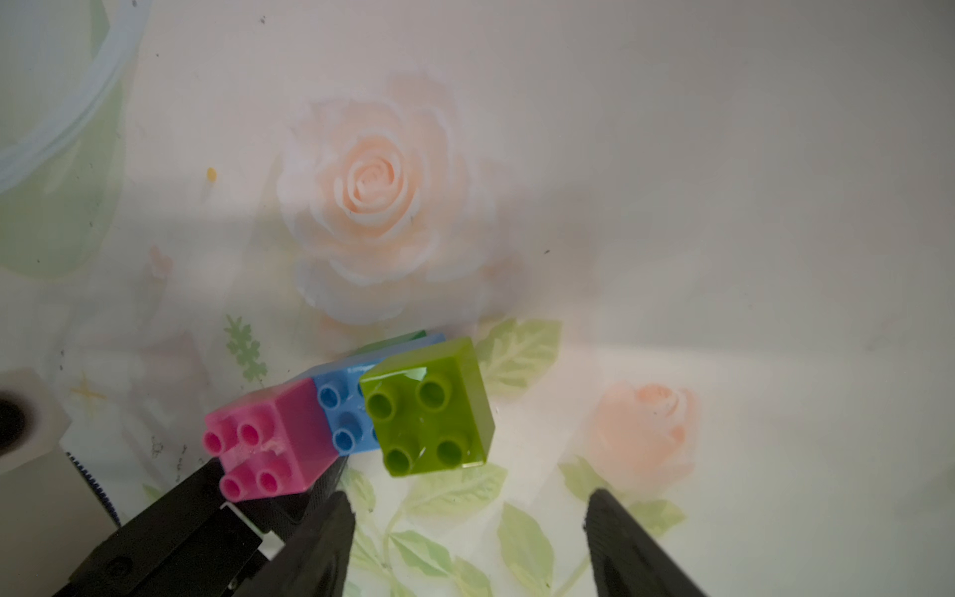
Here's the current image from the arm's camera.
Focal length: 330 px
Operator: Sorting detections by x descending, would the pink brick at <269, 444> come before or after an object sitting exactly at the image centre?
Robot: After.
Operator: When packing items in order from the camera's right side to its left side, would the gripper be packed after the light-blue bar at <341, 409>?
Robot: No.
Operator: Suppose the image is cut down the middle and the two halves trade places. Would the pink brick at <269, 444> then sit in the left-hand half?
Robot: No.
